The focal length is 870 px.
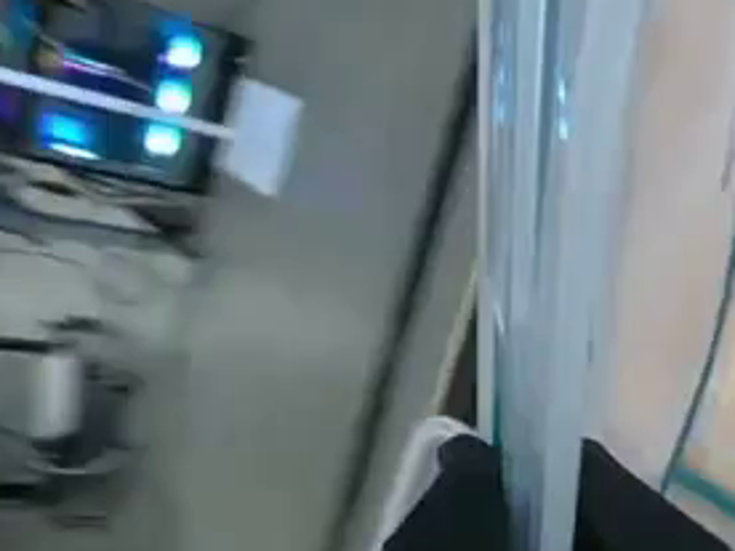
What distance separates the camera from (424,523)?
7.9 cm

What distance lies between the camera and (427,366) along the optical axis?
1.642 m

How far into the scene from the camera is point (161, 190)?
223.3cm

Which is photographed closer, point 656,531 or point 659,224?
point 656,531

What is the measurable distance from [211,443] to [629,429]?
6.710 ft

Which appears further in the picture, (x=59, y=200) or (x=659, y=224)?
(x=59, y=200)

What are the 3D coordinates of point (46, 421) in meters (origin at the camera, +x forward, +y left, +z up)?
(2.723, 0.975, -0.453)

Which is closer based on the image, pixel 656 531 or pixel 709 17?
pixel 656 531

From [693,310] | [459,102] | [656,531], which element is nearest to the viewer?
[656,531]

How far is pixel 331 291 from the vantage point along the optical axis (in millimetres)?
1951

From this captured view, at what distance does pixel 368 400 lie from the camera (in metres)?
1.780

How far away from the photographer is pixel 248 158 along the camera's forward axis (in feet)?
7.618

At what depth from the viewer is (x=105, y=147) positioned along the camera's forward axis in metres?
2.106

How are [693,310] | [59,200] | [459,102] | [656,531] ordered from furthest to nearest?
1. [59,200]
2. [459,102]
3. [693,310]
4. [656,531]

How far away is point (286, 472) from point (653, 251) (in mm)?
1701

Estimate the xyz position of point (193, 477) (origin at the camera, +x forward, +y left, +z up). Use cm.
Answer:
(240.6, 47.5, -56.1)

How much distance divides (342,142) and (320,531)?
871 millimetres

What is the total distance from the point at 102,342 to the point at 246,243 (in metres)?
0.870

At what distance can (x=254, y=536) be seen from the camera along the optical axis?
2092 millimetres

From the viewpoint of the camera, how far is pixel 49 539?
316.9 cm

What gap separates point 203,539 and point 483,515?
2.377 metres

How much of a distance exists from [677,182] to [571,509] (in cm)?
35.8

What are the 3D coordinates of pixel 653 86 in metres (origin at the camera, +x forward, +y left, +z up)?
(0.427, -0.144, 0.095)
